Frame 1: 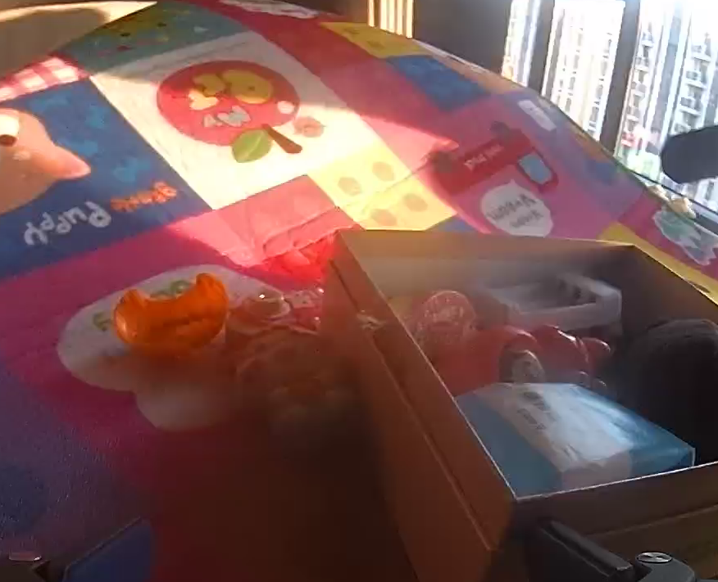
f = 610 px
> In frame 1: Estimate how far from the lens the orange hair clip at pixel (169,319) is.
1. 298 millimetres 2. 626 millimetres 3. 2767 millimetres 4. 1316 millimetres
1.
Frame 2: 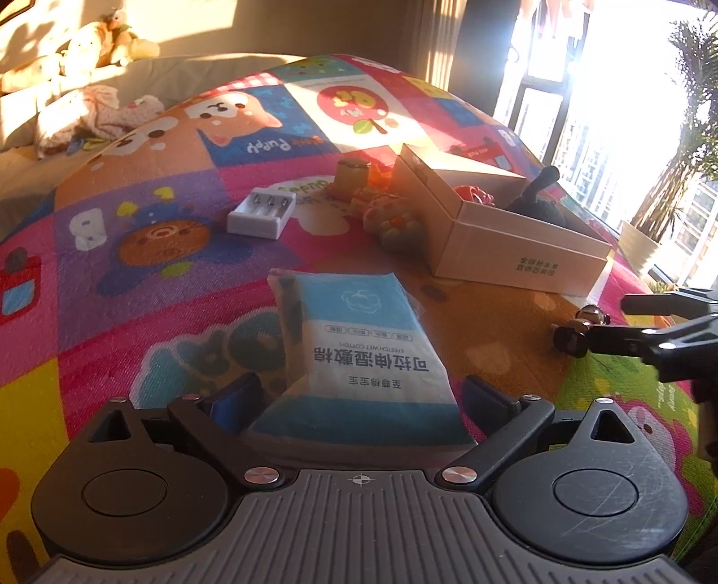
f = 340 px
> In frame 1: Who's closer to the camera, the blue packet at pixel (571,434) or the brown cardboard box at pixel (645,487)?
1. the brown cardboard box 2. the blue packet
1.
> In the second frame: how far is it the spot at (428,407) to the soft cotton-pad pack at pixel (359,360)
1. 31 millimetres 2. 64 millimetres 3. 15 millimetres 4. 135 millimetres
1.
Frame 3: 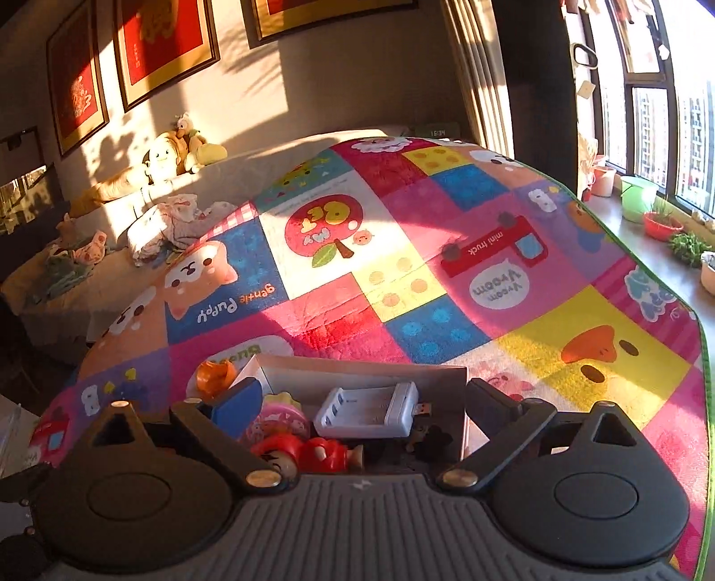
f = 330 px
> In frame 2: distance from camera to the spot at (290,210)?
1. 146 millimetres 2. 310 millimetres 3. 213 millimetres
2.
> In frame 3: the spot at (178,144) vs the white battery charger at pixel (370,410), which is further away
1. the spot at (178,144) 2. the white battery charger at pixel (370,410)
1.
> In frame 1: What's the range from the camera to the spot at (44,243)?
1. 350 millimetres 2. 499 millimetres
1.
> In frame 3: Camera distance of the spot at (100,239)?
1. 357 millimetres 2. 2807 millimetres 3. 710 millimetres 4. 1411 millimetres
4.
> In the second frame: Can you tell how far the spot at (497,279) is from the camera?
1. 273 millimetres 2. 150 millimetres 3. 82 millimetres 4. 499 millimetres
1.
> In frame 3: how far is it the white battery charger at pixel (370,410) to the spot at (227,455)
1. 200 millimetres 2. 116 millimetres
1.
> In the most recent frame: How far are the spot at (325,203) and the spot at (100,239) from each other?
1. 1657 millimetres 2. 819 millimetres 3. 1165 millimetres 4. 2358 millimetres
1.
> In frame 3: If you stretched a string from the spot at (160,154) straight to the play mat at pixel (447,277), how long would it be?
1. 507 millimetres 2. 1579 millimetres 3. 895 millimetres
2.
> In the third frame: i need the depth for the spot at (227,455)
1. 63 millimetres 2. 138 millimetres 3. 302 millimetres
1.
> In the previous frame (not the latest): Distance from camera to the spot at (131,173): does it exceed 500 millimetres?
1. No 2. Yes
1.
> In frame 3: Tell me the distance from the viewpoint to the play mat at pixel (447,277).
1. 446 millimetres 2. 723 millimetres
1.
